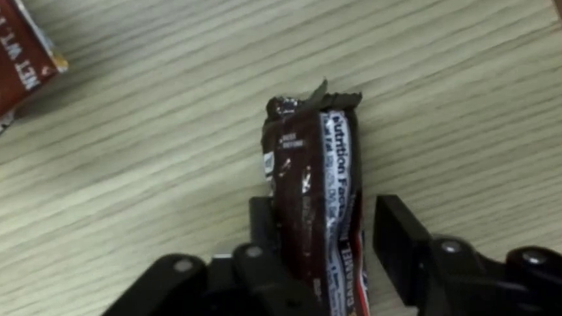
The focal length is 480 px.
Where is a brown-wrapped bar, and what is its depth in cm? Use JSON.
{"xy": [311, 130], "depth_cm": 15.5}
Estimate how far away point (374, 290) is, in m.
0.18
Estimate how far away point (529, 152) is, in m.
0.18
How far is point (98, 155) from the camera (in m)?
0.18
